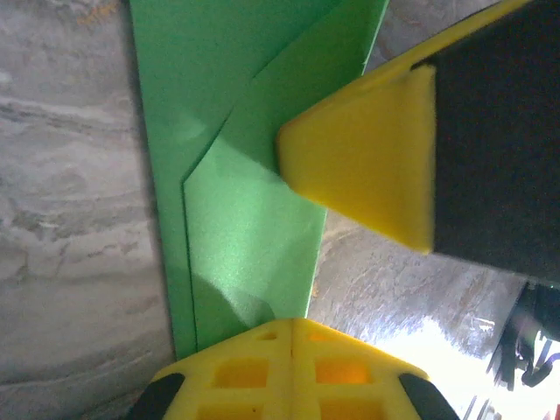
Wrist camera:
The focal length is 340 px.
From the camera, how far is point column 317, row 289?
=> approximately 106 mm
Point column 304, row 316 closer than point column 302, row 161?
=> no
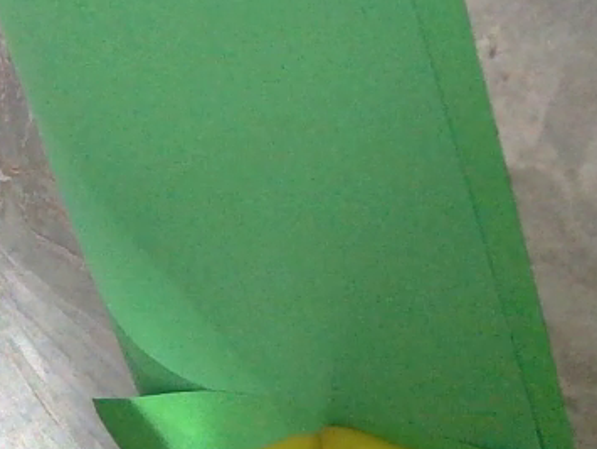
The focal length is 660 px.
From the camera, how far is point column 406, row 105?
=> approximately 65 mm
Point column 249, row 269 closer than point column 100, row 190?
=> yes
